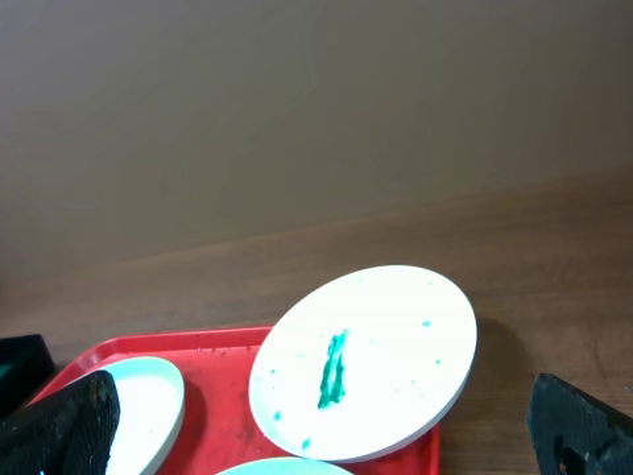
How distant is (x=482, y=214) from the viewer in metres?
0.532

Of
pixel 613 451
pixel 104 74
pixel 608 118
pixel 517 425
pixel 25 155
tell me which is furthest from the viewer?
pixel 25 155

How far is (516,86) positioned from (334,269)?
0.314 m

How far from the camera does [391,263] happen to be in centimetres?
49.4

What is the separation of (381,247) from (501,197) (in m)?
0.176

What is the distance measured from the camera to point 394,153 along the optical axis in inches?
22.96

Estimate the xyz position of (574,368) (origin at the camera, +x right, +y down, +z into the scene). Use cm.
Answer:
(18.1, 9.2, 29.5)

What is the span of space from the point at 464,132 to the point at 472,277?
0.727 feet

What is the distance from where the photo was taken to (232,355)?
0.422m

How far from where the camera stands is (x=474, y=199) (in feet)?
1.875

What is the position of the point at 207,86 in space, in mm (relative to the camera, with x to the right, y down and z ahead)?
(-150, -209, 593)

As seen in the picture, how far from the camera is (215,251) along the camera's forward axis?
2.232 feet

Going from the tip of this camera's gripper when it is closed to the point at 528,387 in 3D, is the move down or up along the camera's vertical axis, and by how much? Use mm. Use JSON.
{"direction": "down", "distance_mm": 69}

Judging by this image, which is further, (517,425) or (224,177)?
(224,177)

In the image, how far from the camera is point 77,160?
0.694 metres

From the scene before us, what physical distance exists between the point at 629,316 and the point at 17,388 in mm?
591

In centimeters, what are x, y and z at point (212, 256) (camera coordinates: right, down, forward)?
(-16.0, 3.0, 66.6)

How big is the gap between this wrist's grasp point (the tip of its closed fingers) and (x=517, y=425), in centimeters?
23.4

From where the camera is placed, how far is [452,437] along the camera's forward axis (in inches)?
10.92

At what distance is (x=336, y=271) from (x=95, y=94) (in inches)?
17.60

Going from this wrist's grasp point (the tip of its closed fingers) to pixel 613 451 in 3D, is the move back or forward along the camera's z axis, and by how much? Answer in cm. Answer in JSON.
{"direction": "back", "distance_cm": 2.7}

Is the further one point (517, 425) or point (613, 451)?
point (517, 425)

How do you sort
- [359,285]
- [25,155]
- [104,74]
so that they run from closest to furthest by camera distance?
[359,285]
[104,74]
[25,155]

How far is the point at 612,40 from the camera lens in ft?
1.545

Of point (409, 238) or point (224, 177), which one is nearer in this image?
point (409, 238)

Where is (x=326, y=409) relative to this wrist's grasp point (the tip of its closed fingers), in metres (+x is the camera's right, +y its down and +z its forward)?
(0.006, 0.092, 0.218)

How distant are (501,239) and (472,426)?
0.246 meters
